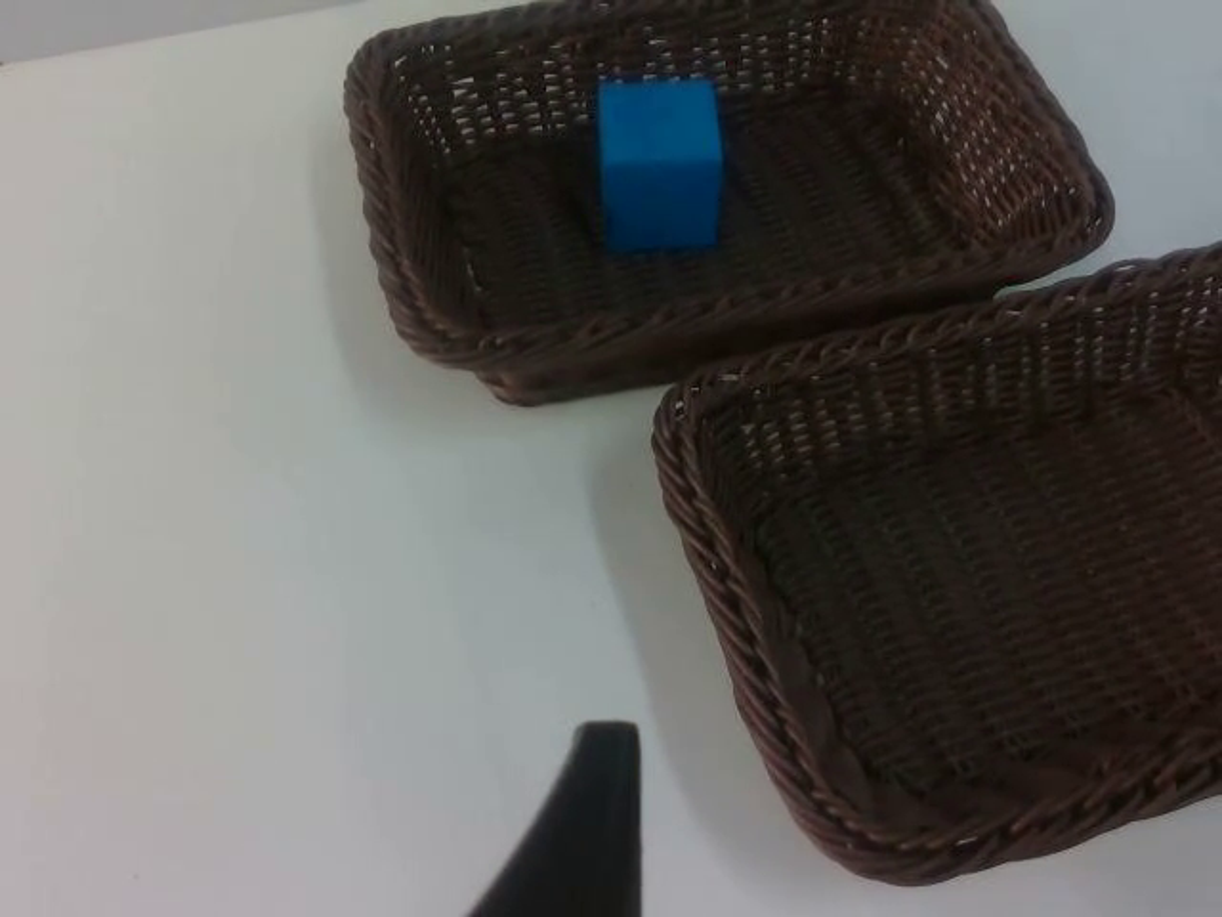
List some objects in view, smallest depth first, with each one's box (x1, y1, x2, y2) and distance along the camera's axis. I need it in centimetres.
- brown wicker basket: [655, 246, 1222, 885]; 44.5 cm
- blue cube: [598, 80, 724, 252]; 48.0 cm
- brown wicker basket: [346, 0, 1113, 403]; 55.8 cm

